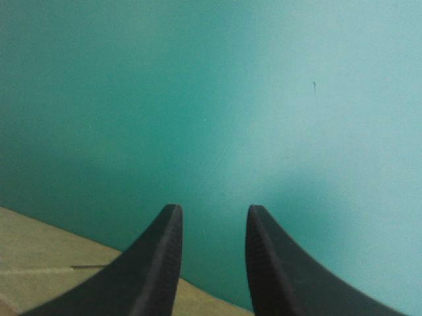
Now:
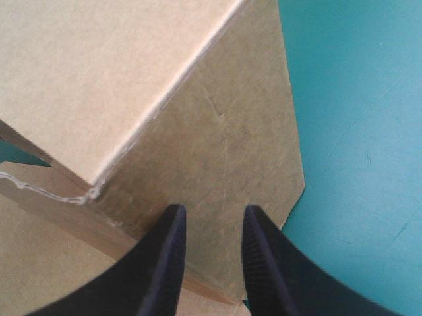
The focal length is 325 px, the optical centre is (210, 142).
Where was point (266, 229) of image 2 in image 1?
on the gripper
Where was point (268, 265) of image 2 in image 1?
on the gripper
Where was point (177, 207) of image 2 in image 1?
on the gripper
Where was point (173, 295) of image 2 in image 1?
on the gripper
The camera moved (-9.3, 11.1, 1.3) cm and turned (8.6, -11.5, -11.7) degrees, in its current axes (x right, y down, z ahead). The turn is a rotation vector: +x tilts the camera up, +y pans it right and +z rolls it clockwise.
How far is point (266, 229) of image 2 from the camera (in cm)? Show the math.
In image 1: it moves with the camera, so can't triangulate
Depth ≈ 9.9 cm
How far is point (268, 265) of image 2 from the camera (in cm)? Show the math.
In image 1: it moves with the camera, so can't triangulate
Depth ≈ 8.1 cm
